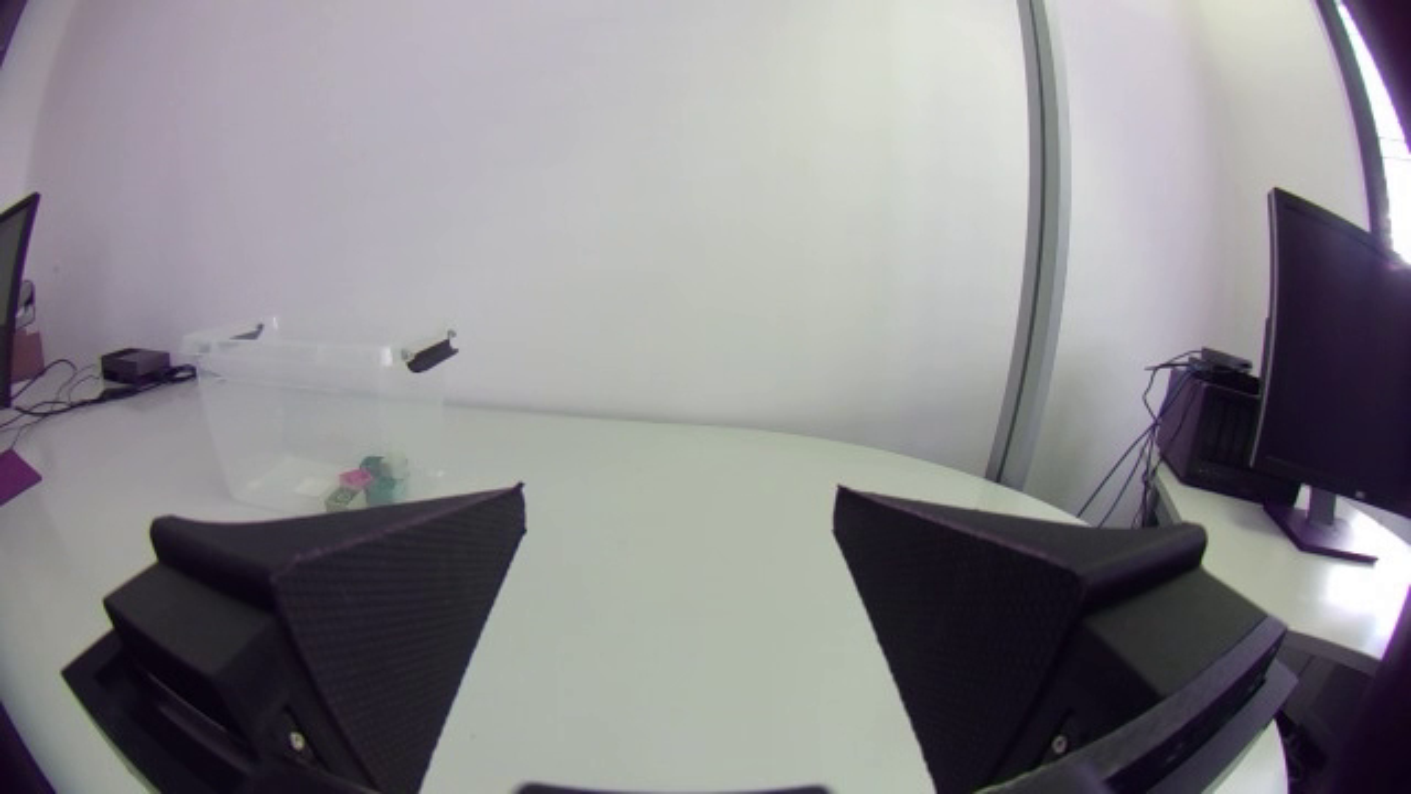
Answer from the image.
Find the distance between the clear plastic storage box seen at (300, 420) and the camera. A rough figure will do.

Approximately 35 centimeters.

